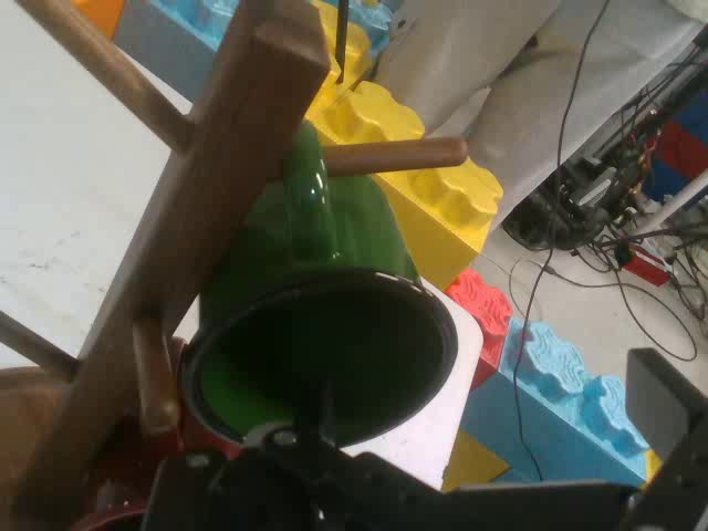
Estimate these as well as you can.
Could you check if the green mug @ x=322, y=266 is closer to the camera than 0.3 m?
yes

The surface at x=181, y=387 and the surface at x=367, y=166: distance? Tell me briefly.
Somewhere around 0.093 m.

